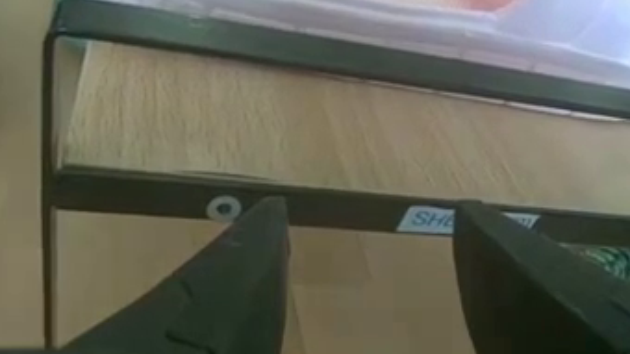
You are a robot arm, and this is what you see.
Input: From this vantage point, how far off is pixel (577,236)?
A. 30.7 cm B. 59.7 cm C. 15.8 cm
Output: C
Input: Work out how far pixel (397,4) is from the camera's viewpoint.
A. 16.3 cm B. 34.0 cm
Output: A
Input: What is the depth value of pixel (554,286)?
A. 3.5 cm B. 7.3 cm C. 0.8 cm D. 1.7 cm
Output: B
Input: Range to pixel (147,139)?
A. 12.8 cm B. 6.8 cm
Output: A
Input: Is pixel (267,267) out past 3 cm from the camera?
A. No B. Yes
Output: B
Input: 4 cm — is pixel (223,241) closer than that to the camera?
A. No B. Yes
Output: A
